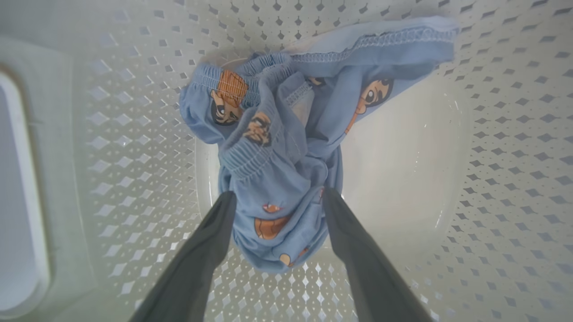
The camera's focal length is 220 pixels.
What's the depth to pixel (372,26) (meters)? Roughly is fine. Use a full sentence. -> Pixel (372,26) has a depth from the camera of 0.12 m.
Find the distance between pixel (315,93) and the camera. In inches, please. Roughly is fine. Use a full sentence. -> Seen from the camera, pixel (315,93) lies at a depth of 6 in.
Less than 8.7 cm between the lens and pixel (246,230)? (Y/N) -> N
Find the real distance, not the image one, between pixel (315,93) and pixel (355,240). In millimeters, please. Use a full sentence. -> Measured point to point, pixel (315,93) and pixel (355,240) are 101 mm apart.
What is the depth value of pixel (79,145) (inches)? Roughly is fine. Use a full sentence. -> The distance from the camera to pixel (79,145) is 4 in.
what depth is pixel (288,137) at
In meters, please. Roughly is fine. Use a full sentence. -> The range from the camera to pixel (288,137) is 0.11 m.
